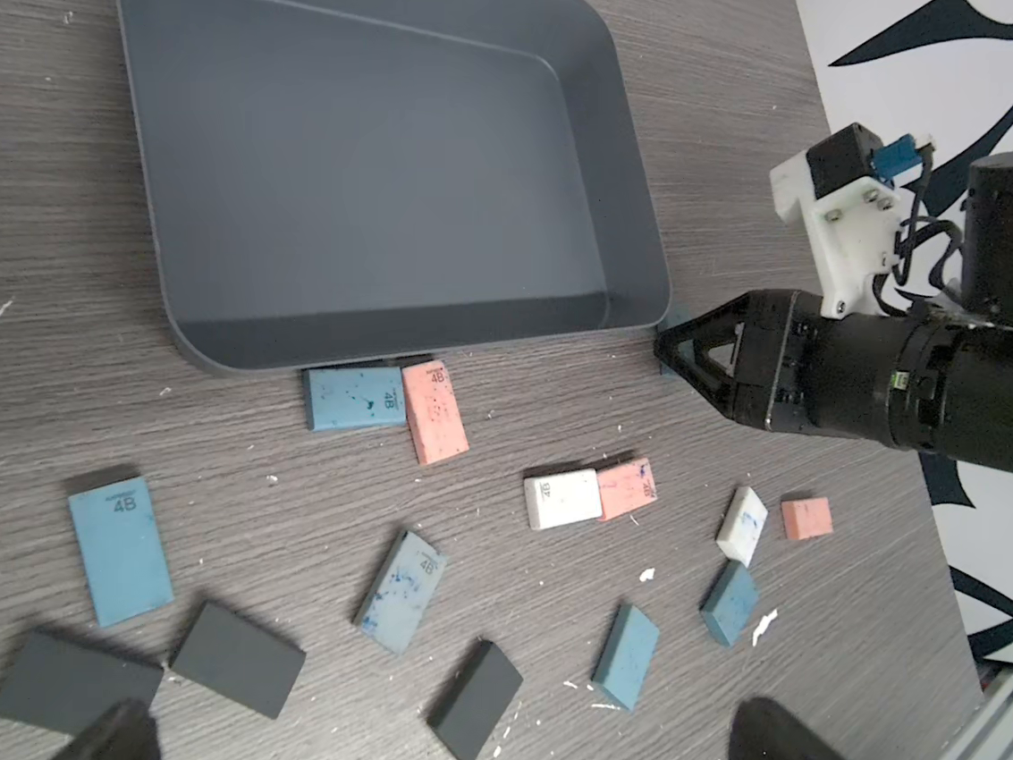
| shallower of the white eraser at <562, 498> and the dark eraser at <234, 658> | The dark eraser |
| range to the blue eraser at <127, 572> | 21.0 cm |
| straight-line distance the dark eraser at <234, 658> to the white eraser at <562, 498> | 17.7 cm |
